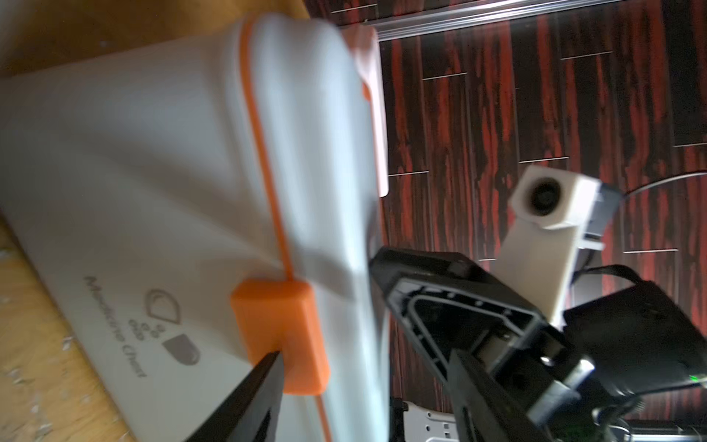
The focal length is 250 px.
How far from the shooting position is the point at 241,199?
8.5 centimetres

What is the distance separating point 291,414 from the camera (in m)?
0.121

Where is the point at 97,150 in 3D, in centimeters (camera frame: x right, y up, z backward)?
(-9.5, 2.5, -8.9)

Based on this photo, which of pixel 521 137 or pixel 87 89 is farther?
pixel 521 137

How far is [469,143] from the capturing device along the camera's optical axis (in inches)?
24.93

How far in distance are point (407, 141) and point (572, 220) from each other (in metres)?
0.565

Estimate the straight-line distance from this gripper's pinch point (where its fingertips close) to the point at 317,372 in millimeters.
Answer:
20

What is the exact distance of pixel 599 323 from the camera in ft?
0.580

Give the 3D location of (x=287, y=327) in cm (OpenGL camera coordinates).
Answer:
(-2.9, -3.7, -9.5)

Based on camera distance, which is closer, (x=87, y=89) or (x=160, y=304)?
(x=87, y=89)

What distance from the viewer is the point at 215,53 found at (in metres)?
0.070

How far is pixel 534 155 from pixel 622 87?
0.770ft

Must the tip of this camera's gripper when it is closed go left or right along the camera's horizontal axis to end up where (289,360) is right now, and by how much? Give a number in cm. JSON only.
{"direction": "left", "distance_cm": 2.9}

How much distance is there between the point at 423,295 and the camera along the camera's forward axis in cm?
12.6

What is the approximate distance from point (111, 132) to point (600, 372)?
0.288 meters

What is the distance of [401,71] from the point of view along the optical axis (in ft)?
2.148

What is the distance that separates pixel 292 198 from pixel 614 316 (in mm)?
230

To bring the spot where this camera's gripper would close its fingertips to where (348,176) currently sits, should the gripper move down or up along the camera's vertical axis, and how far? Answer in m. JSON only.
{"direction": "up", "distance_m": 0.066}

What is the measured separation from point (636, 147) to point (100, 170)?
0.897 meters

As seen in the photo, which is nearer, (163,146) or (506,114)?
(163,146)

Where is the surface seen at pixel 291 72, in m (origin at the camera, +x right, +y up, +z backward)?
(-0.020, 0.040, -0.070)

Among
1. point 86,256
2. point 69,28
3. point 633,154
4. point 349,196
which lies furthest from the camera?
point 633,154

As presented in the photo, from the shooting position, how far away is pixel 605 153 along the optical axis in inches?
23.10

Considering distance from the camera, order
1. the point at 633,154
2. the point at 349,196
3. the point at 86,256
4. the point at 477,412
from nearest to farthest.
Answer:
the point at 477,412 → the point at 349,196 → the point at 86,256 → the point at 633,154

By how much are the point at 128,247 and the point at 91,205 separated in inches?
0.78

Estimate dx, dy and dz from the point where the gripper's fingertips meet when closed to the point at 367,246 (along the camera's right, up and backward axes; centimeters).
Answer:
(0.3, 4.0, -2.5)

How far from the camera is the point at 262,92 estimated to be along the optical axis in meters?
0.069
